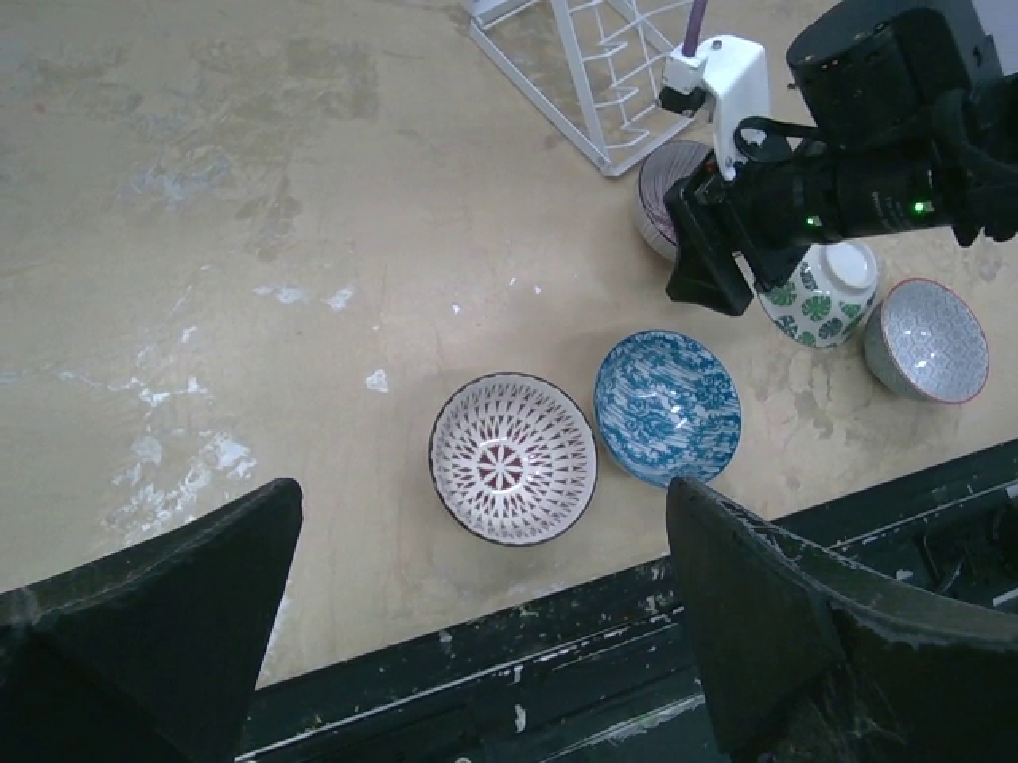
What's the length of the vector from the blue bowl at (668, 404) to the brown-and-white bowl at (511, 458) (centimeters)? Roughly 14.1 centimeters.
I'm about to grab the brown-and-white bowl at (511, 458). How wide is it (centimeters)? My estimate is 11.3 centimeters.
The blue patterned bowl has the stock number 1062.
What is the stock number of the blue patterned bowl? The stock number of the blue patterned bowl is 1062.
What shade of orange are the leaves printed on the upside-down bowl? They're green, not orange
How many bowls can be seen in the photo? Five bowls
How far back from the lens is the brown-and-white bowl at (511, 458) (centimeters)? Approximately 44.9 centimeters.
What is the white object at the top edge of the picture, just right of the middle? It is a white wire rack.
